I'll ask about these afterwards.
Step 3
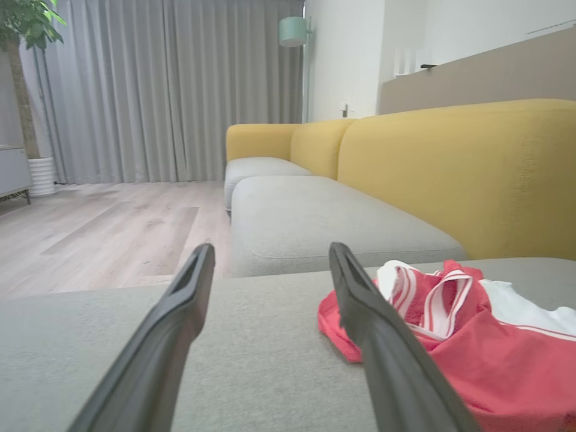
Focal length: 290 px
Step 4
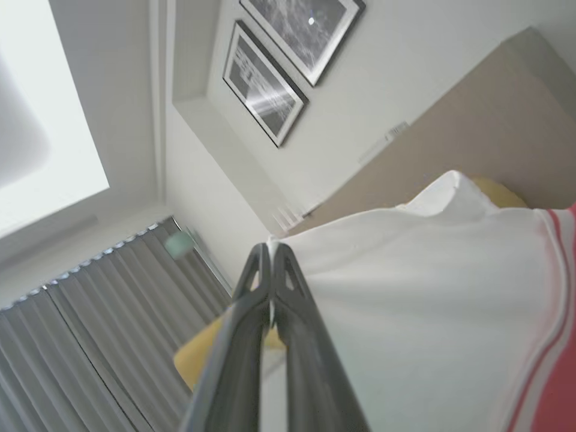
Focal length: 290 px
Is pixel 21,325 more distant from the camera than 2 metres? Yes.
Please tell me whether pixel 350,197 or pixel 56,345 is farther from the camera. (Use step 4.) Pixel 56,345.
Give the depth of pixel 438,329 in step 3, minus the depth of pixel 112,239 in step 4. -2.97 metres.
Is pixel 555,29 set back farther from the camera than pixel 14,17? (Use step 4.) No.
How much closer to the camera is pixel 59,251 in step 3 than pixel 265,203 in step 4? 0.60 metres.
